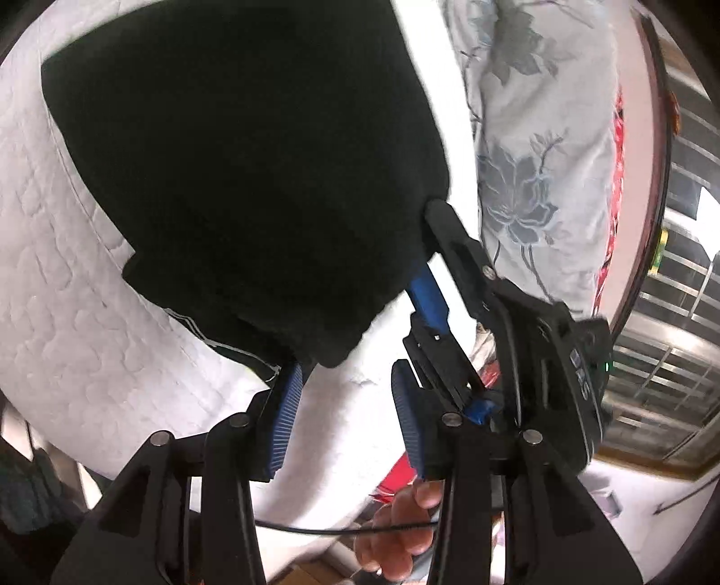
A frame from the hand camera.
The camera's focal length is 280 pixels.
Input: Looking at this photo, what's the depth of the spot at (232, 334)?
A: 45.0 cm
B: 23.9 cm
C: 12.7 cm
D: 84.8 cm
Output: C
Input: i need the depth for the spot at (124, 287)
A: 18.4 cm
B: 4.9 cm
C: 9.5 cm
Output: C
Input: How much distance lies between the spot at (381, 413) and the spot at (124, 287), point to point?
A: 142.0 cm
B: 30.8 cm
C: 66.1 cm
Output: B
Input: So how far is the spot at (430, 346) from the spot at (128, 208)?
A: 10.0 cm
B: 5.8 cm
C: 3.4 cm
D: 17.2 cm
Output: D
Input: I want to know how far the spot at (430, 346) is from the camera.
A: 16.0 cm
B: 9.0 cm
Output: A
Input: Compute the depth of the spot at (128, 208) in camera coordinates.
A: 8.3 cm
B: 2.3 cm
C: 1.2 cm
D: 4.4 cm
Output: A
Input: depth from camera for the spot at (300, 493)
A: 13.0 cm
B: 24.1 cm
C: 44.7 cm
D: 82.7 cm
Output: B
